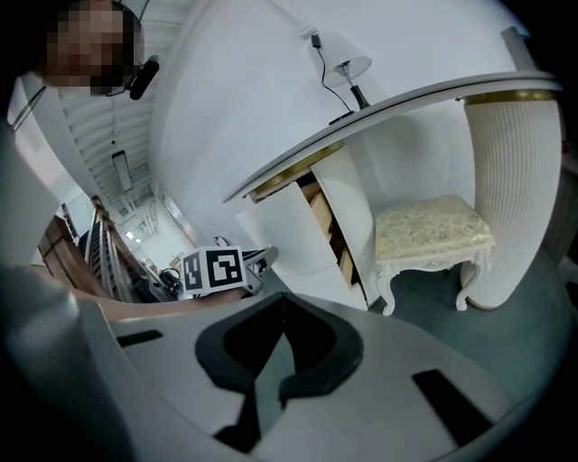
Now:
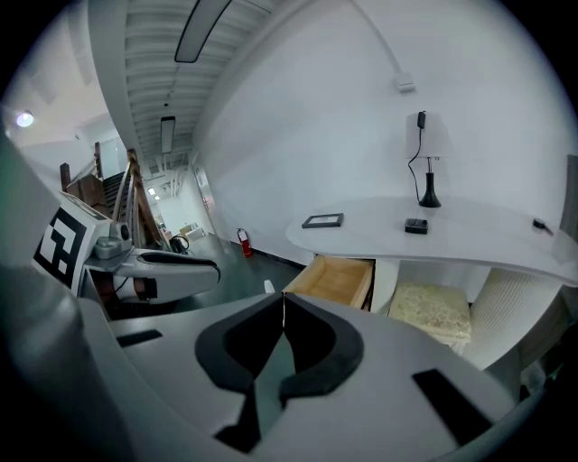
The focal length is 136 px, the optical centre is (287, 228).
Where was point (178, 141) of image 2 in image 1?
[136, 175]
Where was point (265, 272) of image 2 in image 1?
hidden
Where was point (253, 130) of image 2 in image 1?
[193, 134]
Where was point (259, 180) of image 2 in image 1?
[215, 179]
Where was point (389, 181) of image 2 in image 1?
[326, 121]
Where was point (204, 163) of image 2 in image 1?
[167, 187]
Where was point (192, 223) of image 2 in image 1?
[179, 253]
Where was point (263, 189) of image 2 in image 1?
[221, 187]
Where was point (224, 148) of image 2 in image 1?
[176, 163]
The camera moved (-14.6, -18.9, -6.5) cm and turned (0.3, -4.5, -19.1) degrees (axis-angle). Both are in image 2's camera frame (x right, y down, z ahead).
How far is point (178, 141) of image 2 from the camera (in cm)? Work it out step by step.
Same point in image 1: (136, 175)
Lens distortion: too large to triangulate
Estimated depth ≈ 221.5 cm
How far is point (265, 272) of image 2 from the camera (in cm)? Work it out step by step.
Same point in image 1: hidden, so can't triangulate
Estimated depth ≈ 164.3 cm
